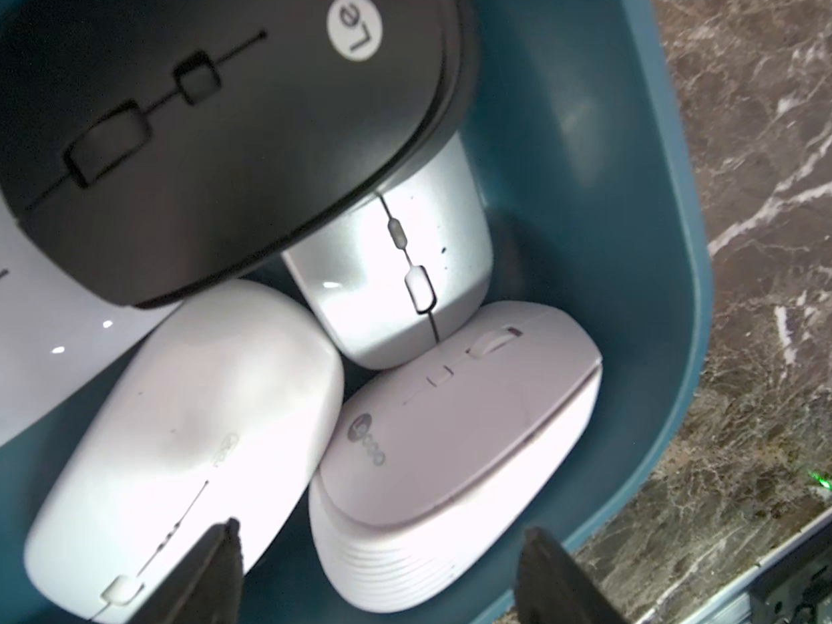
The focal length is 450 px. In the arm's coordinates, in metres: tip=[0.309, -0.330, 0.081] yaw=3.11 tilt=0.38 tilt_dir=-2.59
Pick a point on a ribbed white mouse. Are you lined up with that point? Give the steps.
Ribbed white mouse: pixel (455, 435)
Going straight down, the gripper lands at: (343, 465)
Gap right in the image ≈ 0.027 m
Gap up in the image ≈ 0.010 m
Image right, in the arm's axes = (cos(yaw), sin(yaw)) = (cos(3.11), sin(3.11)) = (-1.000, 0.032)
Image up, in the arm's axes = (-sin(yaw), cos(yaw)) = (-0.032, -1.000)
Move = gap right · image right + gap up · image up = 0.027 · (-1.000, 0.032) + 0.010 · (-0.032, -1.000) = (-0.027, -0.009) m
Target = tip + move = (0.309, -0.330) + (-0.027, -0.009) = (0.282, -0.339) m
Distance to move = √((-0.027)² + (-0.009)²) = 0.028 m
Lined up (within 0.02 m)? 0.028 ≥ 0.02, so no
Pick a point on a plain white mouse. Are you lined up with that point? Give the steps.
Plain white mouse: pixel (393, 268)
Going straight down, the gripper lands at: (343, 465)
Gap right in the image ≈ 0.017 m
Gap up in the image ≈ 0.049 m
Image right, in the arm's axes = (cos(yaw), sin(yaw)) = (cos(3.11), sin(3.11)) = (-1.000, 0.032)
Image up, in the arm's axes = (-sin(yaw), cos(yaw)) = (-0.032, -1.000)
Move = gap right · image right + gap up · image up = 0.017 · (-1.000, 0.032) + 0.049 · (-0.032, -1.000) = (-0.019, -0.048) m
Target = tip + move = (0.309, -0.330) + (-0.019, -0.048) = (0.290, -0.378) m
Distance to move = √((-0.019)² + (-0.048)²) = 0.052 m
Lined up (within 0.02 m)? 0.052 ≥ 0.02, so no
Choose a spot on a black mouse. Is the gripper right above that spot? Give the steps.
Black mouse: pixel (233, 65)
Going straight down, the gripper lands at: (343, 465)
Gap right in the image ≈ -0.021 m
Gap up in the image ≈ 0.088 m
Image right, in the arm's axes = (cos(yaw), sin(yaw)) = (cos(3.11), sin(3.11)) = (-1.000, 0.032)
Image up, in the arm's axes = (-sin(yaw), cos(yaw)) = (-0.032, -1.000)
Move = gap right · image right + gap up · image up = -0.021 · (-1.000, 0.032) + 0.088 · (-0.032, -1.000) = (0.018, -0.089) m
Target = tip + move = (0.309, -0.330) + (0.018, -0.089) = (0.327, -0.419) m
Distance to move = √(0.018² + (-0.089)²) = 0.091 m
Lined up (within 0.02 m)? 0.091 ≥ 0.02, so no
